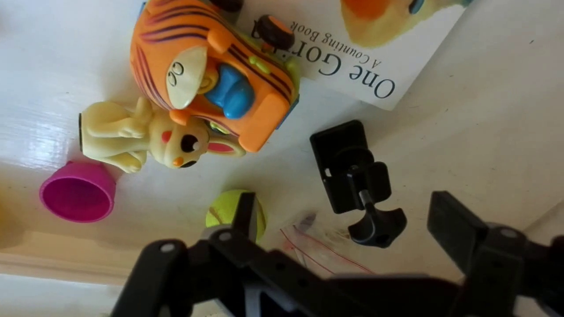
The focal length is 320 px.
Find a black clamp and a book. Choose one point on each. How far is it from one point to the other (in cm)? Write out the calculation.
Black clamp: pixel (355, 177), depth ≈ 26.8 cm
Book: pixel (369, 41), depth ≈ 25.2 cm
Offset across the image ≈ 10.8 cm
Depth offset = 26.8 − 25.2 = 1.6 cm
Total distance = √(offset across the image² + depth offset²) = √(10.8² + 1.6²) = 10.9 cm
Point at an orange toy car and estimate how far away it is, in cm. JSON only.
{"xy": [216, 77], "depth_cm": 21.4}
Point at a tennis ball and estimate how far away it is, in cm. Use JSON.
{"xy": [220, 215], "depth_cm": 30.7}
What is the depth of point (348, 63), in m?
0.261
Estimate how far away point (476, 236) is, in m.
0.123
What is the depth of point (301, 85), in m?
0.282
